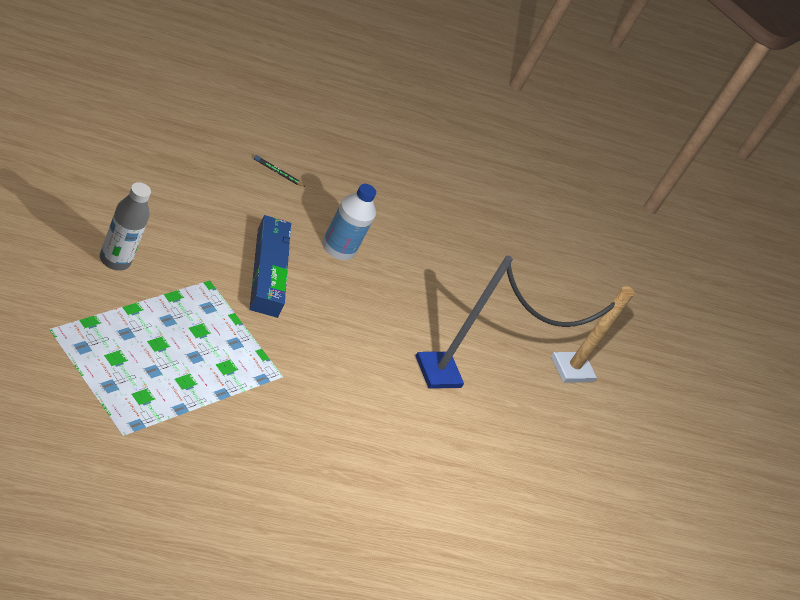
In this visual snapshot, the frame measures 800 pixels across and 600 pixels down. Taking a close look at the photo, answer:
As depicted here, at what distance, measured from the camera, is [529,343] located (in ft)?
8.79

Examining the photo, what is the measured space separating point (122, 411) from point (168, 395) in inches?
3.19

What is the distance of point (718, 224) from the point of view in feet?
10.28

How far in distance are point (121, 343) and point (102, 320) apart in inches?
1.94

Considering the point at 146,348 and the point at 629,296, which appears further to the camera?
the point at 629,296

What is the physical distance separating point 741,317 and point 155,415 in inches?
48.30

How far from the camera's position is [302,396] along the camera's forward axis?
7.865 ft

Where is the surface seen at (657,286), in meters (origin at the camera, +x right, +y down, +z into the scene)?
(0.483, -0.025, 2.921)

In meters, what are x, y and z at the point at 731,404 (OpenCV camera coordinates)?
(0.590, 0.186, 2.774)

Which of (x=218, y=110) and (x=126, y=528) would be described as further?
(x=218, y=110)

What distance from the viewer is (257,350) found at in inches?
95.48

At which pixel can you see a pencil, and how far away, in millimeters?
[278, 170], 2718 millimeters

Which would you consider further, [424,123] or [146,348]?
[424,123]

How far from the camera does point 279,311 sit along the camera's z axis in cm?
247.8

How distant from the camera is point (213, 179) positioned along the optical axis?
2651 millimetres

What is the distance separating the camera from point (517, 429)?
8.290 ft

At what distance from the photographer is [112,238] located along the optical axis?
7.826ft

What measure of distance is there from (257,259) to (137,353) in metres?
0.30
